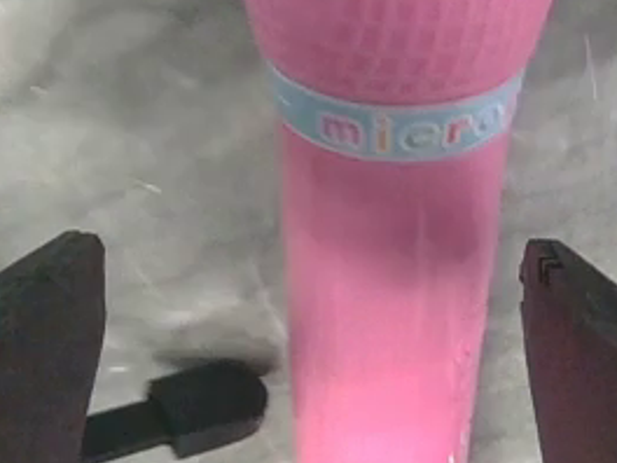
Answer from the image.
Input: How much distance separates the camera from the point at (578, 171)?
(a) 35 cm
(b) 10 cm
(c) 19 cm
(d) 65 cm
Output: (c) 19 cm
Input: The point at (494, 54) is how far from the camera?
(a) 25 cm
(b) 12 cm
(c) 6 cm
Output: (b) 12 cm
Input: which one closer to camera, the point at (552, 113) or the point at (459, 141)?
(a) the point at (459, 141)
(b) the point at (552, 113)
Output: (a) the point at (459, 141)
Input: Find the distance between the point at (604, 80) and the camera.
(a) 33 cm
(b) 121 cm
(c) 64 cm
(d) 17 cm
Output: (d) 17 cm
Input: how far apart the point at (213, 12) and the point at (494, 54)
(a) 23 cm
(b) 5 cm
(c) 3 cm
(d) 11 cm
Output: (b) 5 cm
